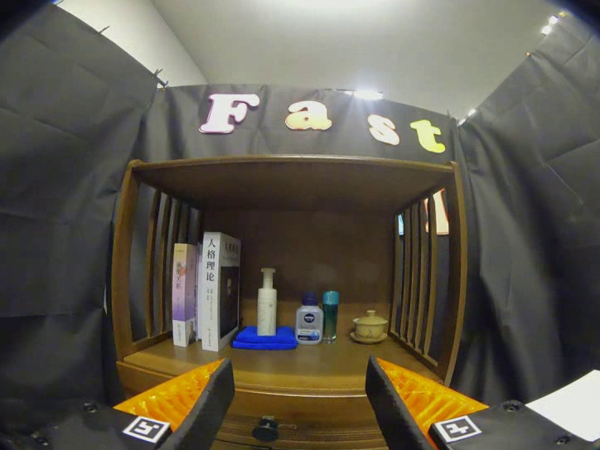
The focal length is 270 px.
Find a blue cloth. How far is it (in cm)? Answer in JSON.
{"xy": [249, 341], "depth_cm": 53.5}
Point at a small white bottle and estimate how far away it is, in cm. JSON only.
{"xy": [307, 316], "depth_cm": 58.2}
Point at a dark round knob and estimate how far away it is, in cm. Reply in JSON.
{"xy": [267, 433], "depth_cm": 29.1}
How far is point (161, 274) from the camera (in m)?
0.520
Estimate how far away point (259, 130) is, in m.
1.188
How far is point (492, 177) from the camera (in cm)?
108.2
